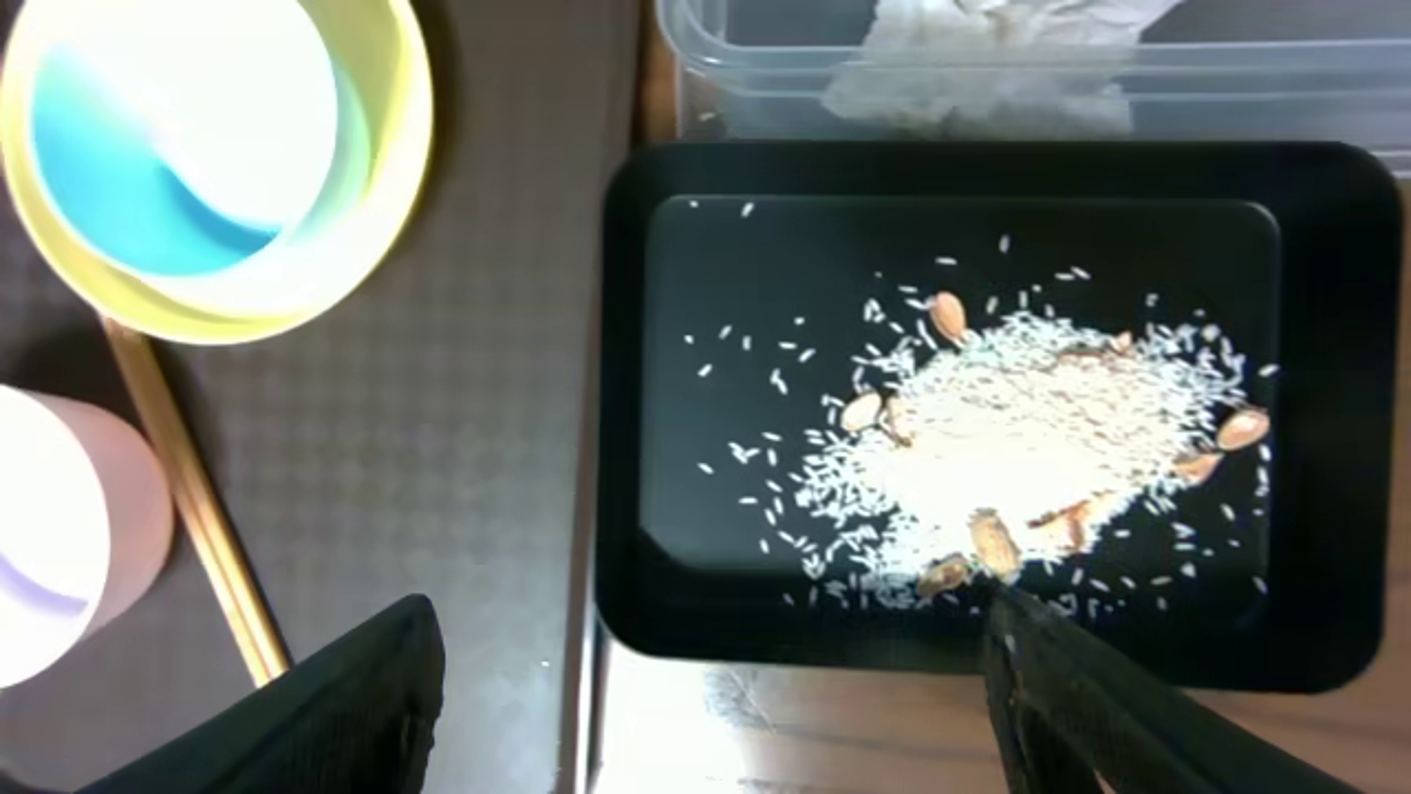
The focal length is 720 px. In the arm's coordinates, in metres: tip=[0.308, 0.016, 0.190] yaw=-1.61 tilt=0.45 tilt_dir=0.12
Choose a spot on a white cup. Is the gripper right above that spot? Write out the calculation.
White cup: at (51, 473)
Where the gripper would land: (738, 486)
Error right in the image ≈ -0.300 m
Error up in the image ≈ 0.000 m
Image right, in the arm's axes = (cos(yaw), sin(yaw)) = (cos(-1.61), sin(-1.61)) = (-0.039, -0.999)
Image up, in the arm's axes = (-sin(yaw), cos(yaw)) = (0.999, -0.039)
Move = error right * image right + error up * image up = -0.300 * (-0.039, -0.999) + 0.000 * (0.999, -0.039) = (0.012, 0.300) m
Goal = tip + move = (0.308, 0.016) + (0.012, 0.300) = (0.320, 0.316) m
Length of the move = sqrt(0.012^2 + 0.300^2) = 0.300 m
Lined up (within 0.02 m)? 0.300 >= 0.02, so no
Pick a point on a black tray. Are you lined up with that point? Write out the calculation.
Black tray: at (1246, 230)
Where the gripper would land: (738, 486)
Error right in the image ≈ 0.196 m
Error up in the image ≈ 0.103 m
Image right, in the arm's axes = (cos(yaw), sin(yaw)) = (cos(-1.61), sin(-1.61)) = (-0.039, -0.999)
Image up, in the arm's axes = (-sin(yaw), cos(yaw)) = (0.999, -0.039)
Move = error right * image right + error up * image up = 0.196 * (-0.039, -0.999) + 0.103 * (0.999, -0.039) = (0.095, -0.200) m
Goal = tip + move = (0.308, 0.016) + (0.095, -0.200) = (0.403, -0.184) m
Length of the move = sqrt(0.095^2 + (-0.200)^2) = 0.221 m
Lined up (within 0.02 m)? 0.221 >= 0.02, so no
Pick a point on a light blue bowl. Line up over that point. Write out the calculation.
Light blue bowl: at (124, 201)
Where the gripper would land: (738, 486)
Error right in the image ≈ -0.245 m
Error up in the image ≈ 0.112 m
Image right, in the arm's axes = (cos(yaw), sin(yaw)) = (cos(-1.61), sin(-1.61)) = (-0.039, -0.999)
Image up, in the arm's axes = (-sin(yaw), cos(yaw)) = (0.999, -0.039)
Move = error right * image right + error up * image up = -0.245 * (-0.039, -0.999) + 0.112 * (0.999, -0.039) = (0.121, 0.240) m
Goal = tip + move = (0.308, 0.016) + (0.121, 0.240) = (0.429, 0.256) m
Length of the move = sqrt(0.121^2 + 0.240^2) = 0.269 m
Lined up before the move (within 0.02 m)? 0.269 >= 0.02, so no
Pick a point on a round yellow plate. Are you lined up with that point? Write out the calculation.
Round yellow plate: at (375, 31)
Where the gripper would land: (738, 486)
Error right in the image ≈ -0.148 m
Error up in the image ≈ 0.183 m
Image right, in the arm's axes = (cos(yaw), sin(yaw)) = (cos(-1.61), sin(-1.61)) = (-0.039, -0.999)
Image up, in the arm's axes = (-sin(yaw), cos(yaw)) = (0.999, -0.039)
Move = error right * image right + error up * image up = -0.148 * (-0.039, -0.999) + 0.183 * (0.999, -0.039) = (0.189, 0.141) m
Goal = tip + move = (0.308, 0.016) + (0.189, 0.141) = (0.497, 0.157) m
Length of the move = sqrt(0.189^2 + 0.141^2) = 0.236 m
Lined up (within 0.02 m)? 0.236 >= 0.02, so no
